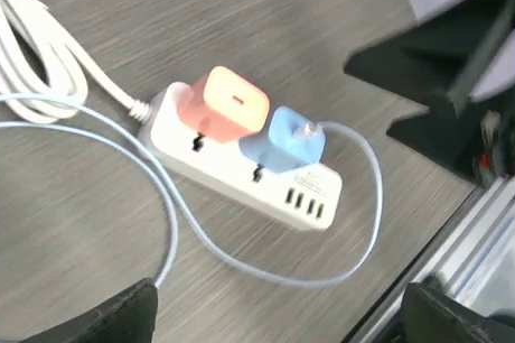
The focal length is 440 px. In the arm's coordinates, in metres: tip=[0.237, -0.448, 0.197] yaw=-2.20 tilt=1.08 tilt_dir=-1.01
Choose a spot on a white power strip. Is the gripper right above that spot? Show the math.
White power strip: pixel (300, 196)
Spot straight below the gripper: (132, 284)
Error right in the image ≈ 0.118 m
Error up in the image ≈ 0.066 m
Image right, in the arm's axes = (cos(yaw), sin(yaw)) = (cos(-2.20), sin(-2.20)) = (-0.589, -0.808)
Image up, in the arm's axes = (-sin(yaw), cos(yaw)) = (0.808, -0.589)
Move = error right · image right + error up · image up = 0.118 · (-0.589, -0.808) + 0.066 · (0.808, -0.589) = (-0.016, -0.134) m
New position = tip + move = (0.237, -0.448) + (-0.016, -0.134) = (0.221, -0.582) m
Distance to move = √((-0.016)² + (-0.134)²) = 0.135 m
Lined up (within 0.02 m)? 0.135 ≥ 0.02, so no
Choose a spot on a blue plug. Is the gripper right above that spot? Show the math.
Blue plug: pixel (290, 142)
Spot straight below the gripper: (132, 284)
Error right in the image ≈ 0.076 m
Error up in the image ≈ 0.090 m
Image right, in the arm's axes = (cos(yaw), sin(yaw)) = (cos(-2.20), sin(-2.20)) = (-0.589, -0.808)
Image up, in the arm's axes = (-sin(yaw), cos(yaw)) = (0.808, -0.589)
Move = error right · image right + error up · image up = 0.076 · (-0.589, -0.808) + 0.090 · (0.808, -0.589) = (0.028, -0.114) m
New position = tip + move = (0.237, -0.448) + (0.028, -0.114) = (0.265, -0.562) m
Distance to move = √(0.028² + (-0.114)²) = 0.117 m
Lined up (within 0.02 m)? 0.117 ≥ 0.02, so no
